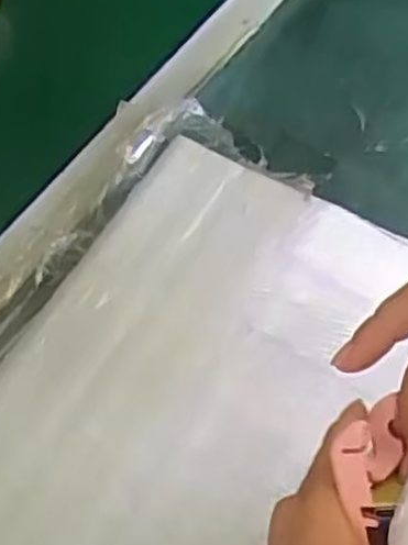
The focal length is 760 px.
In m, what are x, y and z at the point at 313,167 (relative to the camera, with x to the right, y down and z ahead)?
(0.089, -0.084, 0.632)

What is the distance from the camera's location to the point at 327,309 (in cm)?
55.7

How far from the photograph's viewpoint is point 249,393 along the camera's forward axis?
523 millimetres

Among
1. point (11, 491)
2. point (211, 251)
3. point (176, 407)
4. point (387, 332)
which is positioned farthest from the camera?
point (211, 251)

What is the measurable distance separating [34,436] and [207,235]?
0.195 m

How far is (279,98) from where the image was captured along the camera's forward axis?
2.185 ft

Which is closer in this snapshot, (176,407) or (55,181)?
(176,407)

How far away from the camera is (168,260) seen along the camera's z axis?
56.0 cm

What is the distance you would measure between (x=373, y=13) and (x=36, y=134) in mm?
422

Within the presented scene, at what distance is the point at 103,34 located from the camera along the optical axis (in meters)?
0.901

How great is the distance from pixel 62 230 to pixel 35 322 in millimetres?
85

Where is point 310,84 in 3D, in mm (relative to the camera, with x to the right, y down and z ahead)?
(92, -161, 679)

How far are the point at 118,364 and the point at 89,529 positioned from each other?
0.363ft

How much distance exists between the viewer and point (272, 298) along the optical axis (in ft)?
1.833

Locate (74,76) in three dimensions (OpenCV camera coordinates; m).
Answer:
(-0.153, -0.229, 0.916)

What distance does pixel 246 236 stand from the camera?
57.6cm

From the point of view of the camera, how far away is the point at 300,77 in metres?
0.682

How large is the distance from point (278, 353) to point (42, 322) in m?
0.167

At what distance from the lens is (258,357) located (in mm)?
537

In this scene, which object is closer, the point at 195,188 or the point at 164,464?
the point at 164,464

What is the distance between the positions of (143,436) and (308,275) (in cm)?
17.3

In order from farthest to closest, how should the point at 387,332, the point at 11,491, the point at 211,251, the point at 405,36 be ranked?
the point at 405,36, the point at 211,251, the point at 11,491, the point at 387,332

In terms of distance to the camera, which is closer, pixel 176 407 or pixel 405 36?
pixel 176 407
